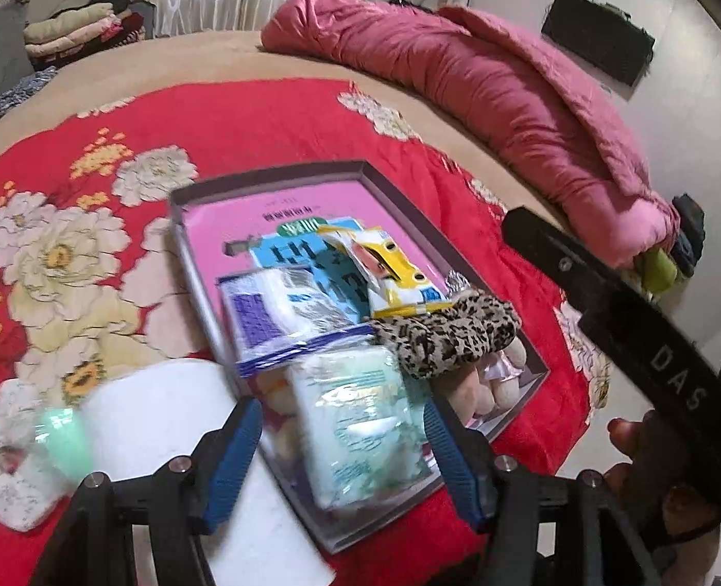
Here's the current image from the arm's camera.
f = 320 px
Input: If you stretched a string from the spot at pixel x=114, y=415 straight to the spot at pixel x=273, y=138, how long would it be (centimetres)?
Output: It comes to 40.4 centimeters.
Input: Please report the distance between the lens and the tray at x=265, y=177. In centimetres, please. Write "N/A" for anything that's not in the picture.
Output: It's 29.8 centimeters away.
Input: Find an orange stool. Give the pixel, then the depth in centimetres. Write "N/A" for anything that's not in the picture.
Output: N/A
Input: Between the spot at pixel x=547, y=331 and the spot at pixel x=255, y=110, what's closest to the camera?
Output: The spot at pixel x=547, y=331 is closer.
